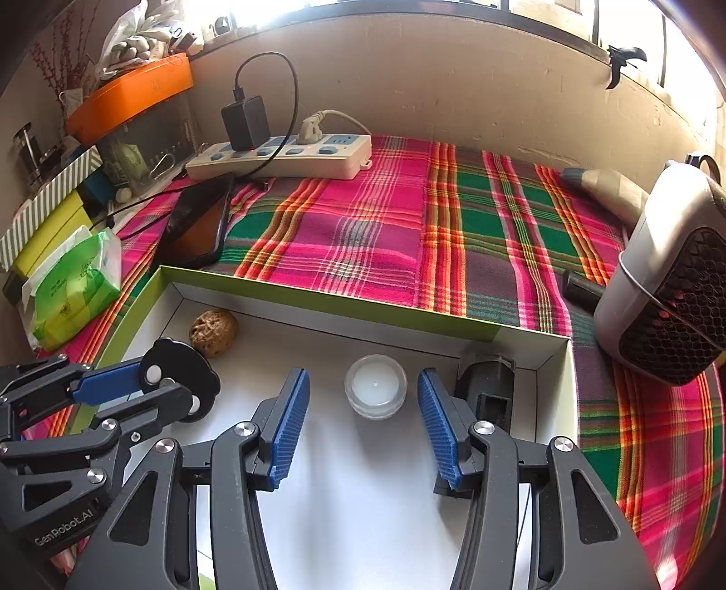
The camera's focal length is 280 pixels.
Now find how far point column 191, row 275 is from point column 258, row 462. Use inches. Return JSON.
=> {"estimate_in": 4.9}
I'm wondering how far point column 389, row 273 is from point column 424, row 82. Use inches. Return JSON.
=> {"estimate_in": 12.3}
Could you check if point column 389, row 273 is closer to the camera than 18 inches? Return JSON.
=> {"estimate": true}
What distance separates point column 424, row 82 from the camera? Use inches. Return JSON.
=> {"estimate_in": 11.3}
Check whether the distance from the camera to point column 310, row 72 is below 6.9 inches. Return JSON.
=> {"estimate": false}
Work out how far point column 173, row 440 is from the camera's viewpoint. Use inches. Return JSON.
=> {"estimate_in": 2.5}
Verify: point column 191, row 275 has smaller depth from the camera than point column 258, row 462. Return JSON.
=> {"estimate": false}
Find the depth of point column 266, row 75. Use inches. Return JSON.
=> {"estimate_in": 12.3}
